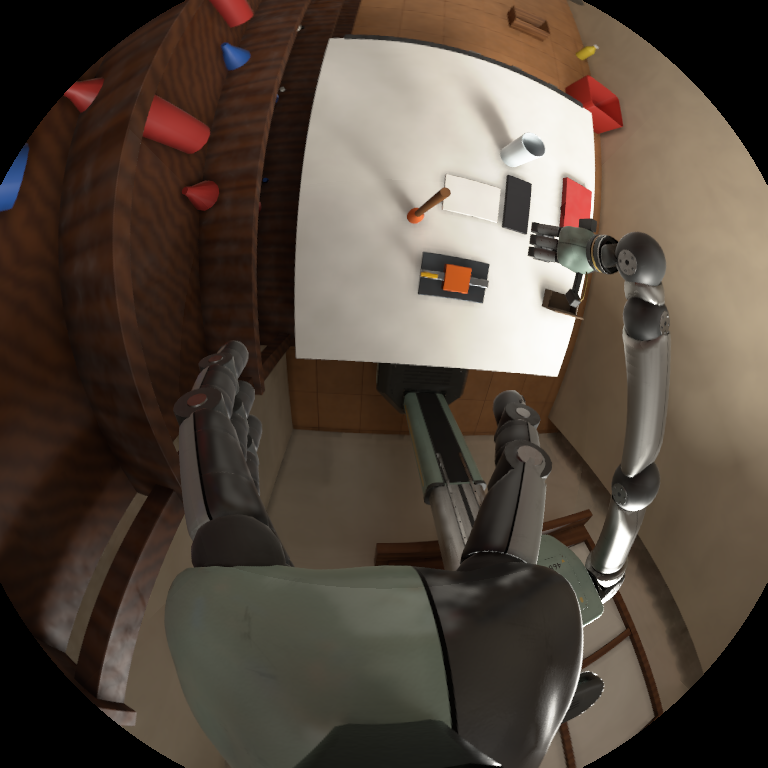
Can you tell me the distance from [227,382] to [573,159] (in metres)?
0.98

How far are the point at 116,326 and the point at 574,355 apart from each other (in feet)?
7.56

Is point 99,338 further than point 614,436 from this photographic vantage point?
No

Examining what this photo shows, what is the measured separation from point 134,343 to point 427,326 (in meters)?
0.62

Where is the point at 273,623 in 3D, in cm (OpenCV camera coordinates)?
(-1.4, 2.9, 2.0)

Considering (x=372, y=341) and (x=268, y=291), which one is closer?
(x=372, y=341)

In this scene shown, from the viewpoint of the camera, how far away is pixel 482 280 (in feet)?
1.95

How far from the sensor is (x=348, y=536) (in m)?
1.13

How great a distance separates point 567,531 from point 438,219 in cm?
150.7

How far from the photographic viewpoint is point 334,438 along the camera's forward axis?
1.80 meters

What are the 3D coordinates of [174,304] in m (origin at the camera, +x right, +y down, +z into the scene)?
(-0.409, -0.155, 0.377)

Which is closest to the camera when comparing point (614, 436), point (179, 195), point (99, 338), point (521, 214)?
point (99, 338)

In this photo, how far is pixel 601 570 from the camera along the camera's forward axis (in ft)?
1.04

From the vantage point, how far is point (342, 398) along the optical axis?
1737 millimetres

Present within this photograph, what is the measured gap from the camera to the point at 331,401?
5.720ft

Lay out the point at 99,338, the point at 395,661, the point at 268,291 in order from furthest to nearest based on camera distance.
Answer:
the point at 268,291 → the point at 99,338 → the point at 395,661

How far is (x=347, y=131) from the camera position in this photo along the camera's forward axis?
41.1cm

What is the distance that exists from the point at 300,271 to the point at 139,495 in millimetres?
653

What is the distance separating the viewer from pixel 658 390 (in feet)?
0.68

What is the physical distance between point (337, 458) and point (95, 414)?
1500mm

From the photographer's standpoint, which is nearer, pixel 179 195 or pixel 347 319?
pixel 179 195

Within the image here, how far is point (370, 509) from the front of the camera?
51.13 inches

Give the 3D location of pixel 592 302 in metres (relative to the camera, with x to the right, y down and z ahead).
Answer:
(1.528, -0.597, 1.413)
